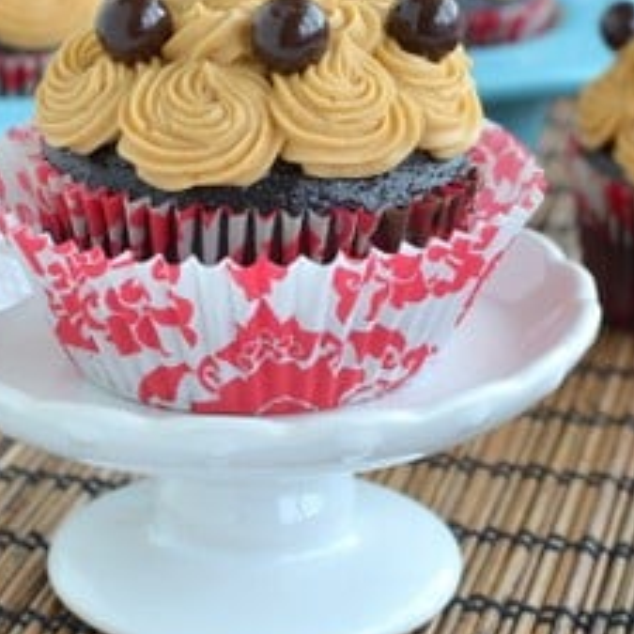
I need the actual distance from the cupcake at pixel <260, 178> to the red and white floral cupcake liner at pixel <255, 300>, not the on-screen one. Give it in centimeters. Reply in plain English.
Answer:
I get 2 cm.
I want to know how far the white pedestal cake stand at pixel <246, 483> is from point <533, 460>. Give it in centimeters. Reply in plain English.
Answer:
Straight line: 9 cm.
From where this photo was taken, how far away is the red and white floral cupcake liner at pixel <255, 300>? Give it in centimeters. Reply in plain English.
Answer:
Close to 54 cm.
